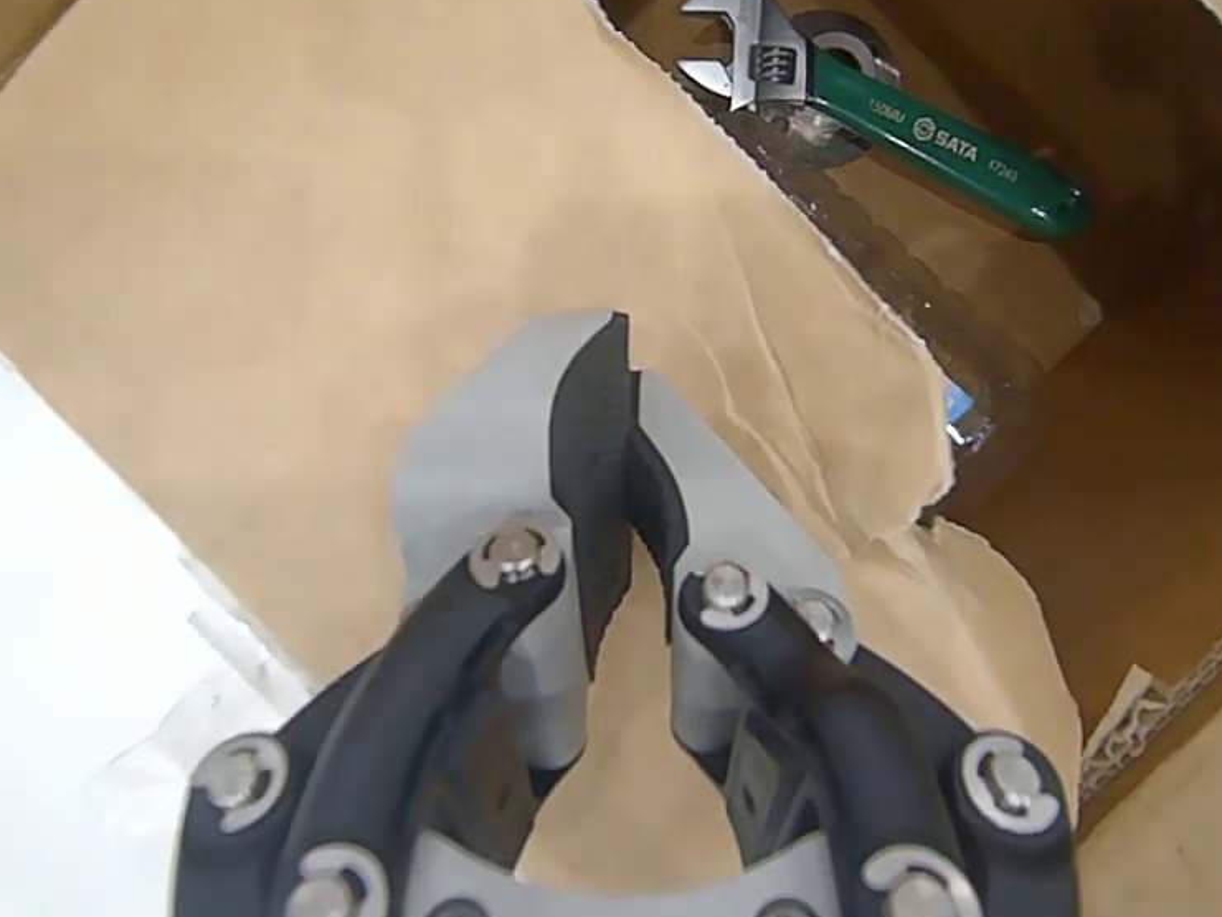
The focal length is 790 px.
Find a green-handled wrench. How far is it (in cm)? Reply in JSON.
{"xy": [773, 66], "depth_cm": 27.3}
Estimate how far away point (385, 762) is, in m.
0.070
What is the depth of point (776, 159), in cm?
28.9
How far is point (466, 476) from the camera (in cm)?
10.3
